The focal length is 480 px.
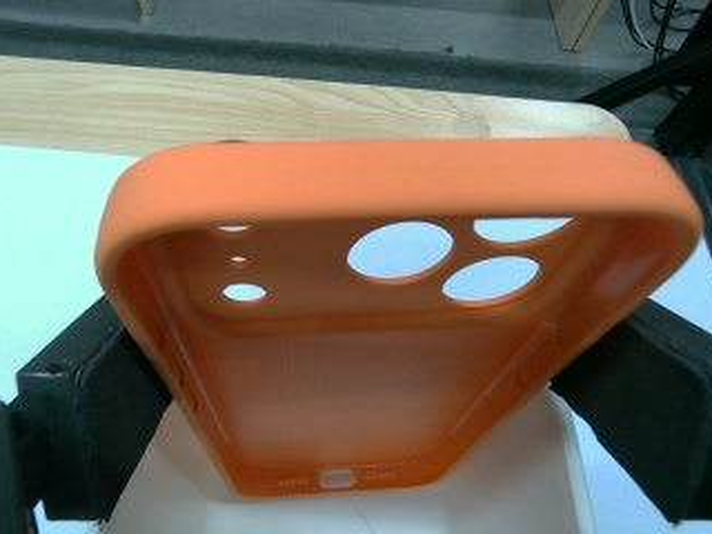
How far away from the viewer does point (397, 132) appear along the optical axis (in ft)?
0.99

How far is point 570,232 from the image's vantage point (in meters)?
0.07

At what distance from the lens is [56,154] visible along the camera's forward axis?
24.8 cm

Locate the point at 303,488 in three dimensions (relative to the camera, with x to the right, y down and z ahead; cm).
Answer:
(-1.9, 7.8, 16.8)

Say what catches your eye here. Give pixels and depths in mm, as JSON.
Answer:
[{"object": "orange phone case", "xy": [397, 334], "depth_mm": 84}, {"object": "white box", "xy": [352, 506], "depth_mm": 176}]

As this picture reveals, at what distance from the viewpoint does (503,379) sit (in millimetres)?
100

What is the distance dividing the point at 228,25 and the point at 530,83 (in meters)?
0.82

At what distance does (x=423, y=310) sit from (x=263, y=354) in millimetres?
29

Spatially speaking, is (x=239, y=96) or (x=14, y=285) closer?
(x=14, y=285)

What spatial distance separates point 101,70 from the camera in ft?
1.01

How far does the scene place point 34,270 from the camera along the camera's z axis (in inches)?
8.39

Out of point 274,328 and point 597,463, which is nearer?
point 274,328

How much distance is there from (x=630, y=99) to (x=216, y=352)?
1.20 m

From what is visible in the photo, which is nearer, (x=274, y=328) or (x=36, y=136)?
(x=274, y=328)

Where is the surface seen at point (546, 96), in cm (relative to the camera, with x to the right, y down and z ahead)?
(48.1, -43.3, 126.1)

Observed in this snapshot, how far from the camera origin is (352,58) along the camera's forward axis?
4.183 ft

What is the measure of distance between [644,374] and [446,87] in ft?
4.19

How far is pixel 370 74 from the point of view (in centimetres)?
125.3
